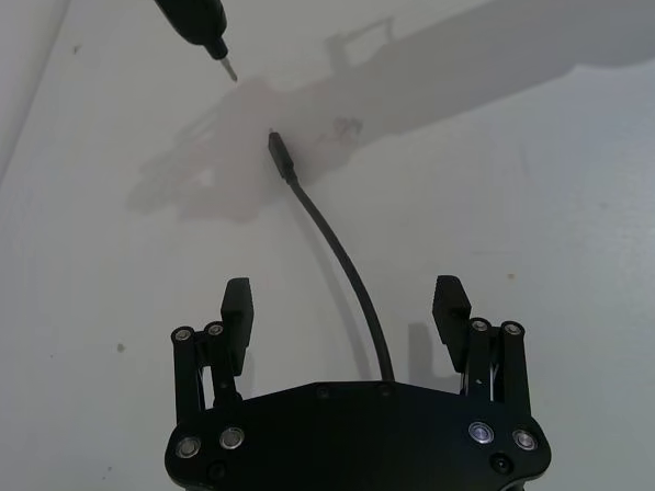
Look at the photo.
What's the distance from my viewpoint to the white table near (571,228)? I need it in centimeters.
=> 19.3
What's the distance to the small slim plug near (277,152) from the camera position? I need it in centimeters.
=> 25.1
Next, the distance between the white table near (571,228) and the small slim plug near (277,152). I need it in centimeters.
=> 15.8
